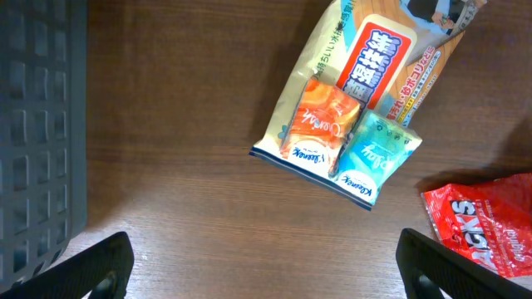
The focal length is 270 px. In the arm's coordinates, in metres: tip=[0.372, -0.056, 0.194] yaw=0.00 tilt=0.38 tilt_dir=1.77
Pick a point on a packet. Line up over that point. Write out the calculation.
Packet: pixel (383, 144)
Spot straight below the gripper: (279, 168)
Gap right in the image: about 0.089 m
Gap up in the image: about 0.028 m
Image right, in the arm's axes = (cos(yaw), sin(yaw)) = (cos(0.00), sin(0.00)) = (1.000, 0.000)
Image up, in the arm's axes = (-sin(yaw), cos(yaw)) = (0.000, 1.000)
Move = gap right * image right + gap up * image up = 0.089 * (1.000, 0.000) + 0.028 * (0.000, 1.000) = (0.089, 0.028) m
Target = tip + move = (0.372, -0.056) + (0.089, 0.028) = (0.461, -0.028) m
Length of the move = sqrt(0.089^2 + 0.028^2) = 0.093 m
Lined up before moving (within 0.02 m)? 0.093 >= 0.02, so no
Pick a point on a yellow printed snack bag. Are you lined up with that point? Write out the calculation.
Yellow printed snack bag: pixel (383, 41)
Spot straight below the gripper: (279, 168)
Gap right in the image: about 0.092 m
Gap up in the image: about 0.119 m
Image right, in the arm's axes = (cos(yaw), sin(yaw)) = (cos(0.00), sin(0.00)) = (1.000, 0.000)
Image up, in the arm's axes = (-sin(yaw), cos(yaw)) = (0.000, 1.000)
Move = gap right * image right + gap up * image up = 0.092 * (1.000, 0.000) + 0.119 * (0.000, 1.000) = (0.092, 0.119) m
Target = tip + move = (0.372, -0.056) + (0.092, 0.119) = (0.464, 0.063) m
Length of the move = sqrt(0.092^2 + 0.119^2) = 0.150 m
Lined up (within 0.02 m)? 0.150 >= 0.02, so no
